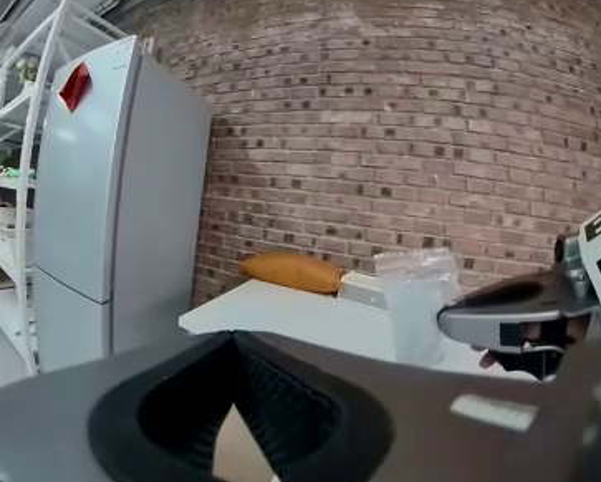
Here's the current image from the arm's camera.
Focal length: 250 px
How far into the scene is the brick wall at pixel [404, 90], counting from the camera?
36.6 inches
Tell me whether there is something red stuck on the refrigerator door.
Yes, there is.
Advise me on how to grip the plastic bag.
Pinch it gently near its top edge so the thin plastic doesn't tear or slip.
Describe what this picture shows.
A gripper in the foreground faces a white table where another gripping device is by a clear plastic bag, with a tall fridge, white shelving and a brick wall behind.
Camera-to-spot at pixel [156, 327] range?
34.7 inches
